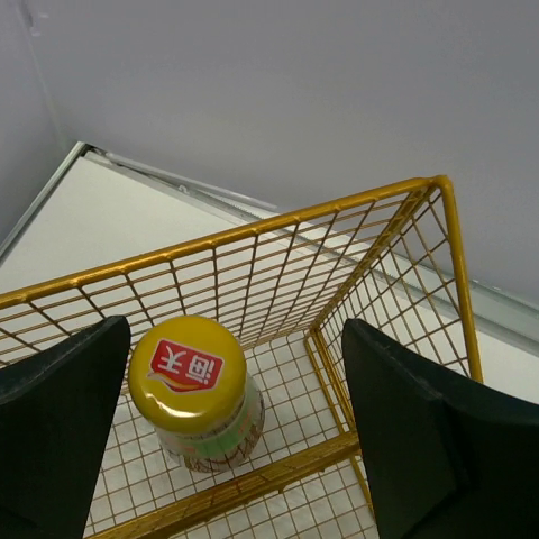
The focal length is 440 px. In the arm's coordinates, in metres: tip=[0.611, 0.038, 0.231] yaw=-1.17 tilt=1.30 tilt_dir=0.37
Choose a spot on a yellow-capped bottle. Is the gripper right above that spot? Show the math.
Yellow-capped bottle: at (191, 382)
Spot straight below the gripper: (217, 406)
Error right in the picture ≈ -0.013 m
Error up in the picture ≈ -0.023 m, ignoring height (the point only appears above the landing spot because of the viewpoint)
Picture right, in the arm's axes = (cos(yaw), sin(yaw)) = (cos(-1.17), sin(-1.17)) = (0.390, -0.921)
Picture up, in the arm's axes = (-sin(yaw), cos(yaw)) = (0.921, 0.390)
Move = error right * picture right + error up * picture up = -0.013 * (0.390, -0.921) + (-0.023) * (0.921, 0.390) = (-0.026, 0.003) m
Target = tip + move = (0.611, 0.038) + (-0.026, 0.003) = (0.585, 0.041) m
Distance to move = sqrt((-0.026)^2 + 0.003^2) = 0.026 m
Lined up (within 0.02 m)? 0.026 >= 0.02, so no
